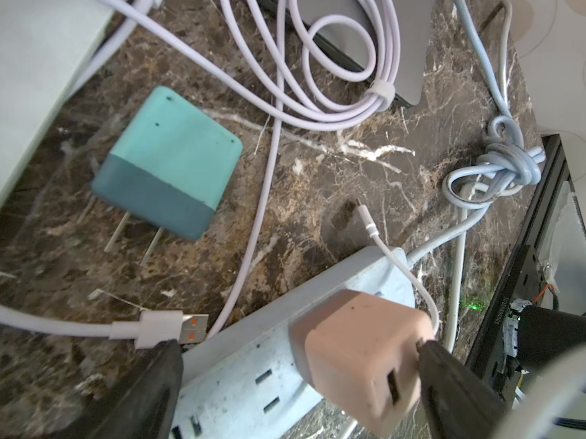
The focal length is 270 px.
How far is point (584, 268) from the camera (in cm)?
45.4
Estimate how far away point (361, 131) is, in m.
0.193
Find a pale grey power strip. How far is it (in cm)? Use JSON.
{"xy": [245, 392], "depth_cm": 10.9}
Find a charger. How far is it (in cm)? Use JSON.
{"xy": [356, 339], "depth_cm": 10.3}
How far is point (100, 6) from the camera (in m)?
0.102
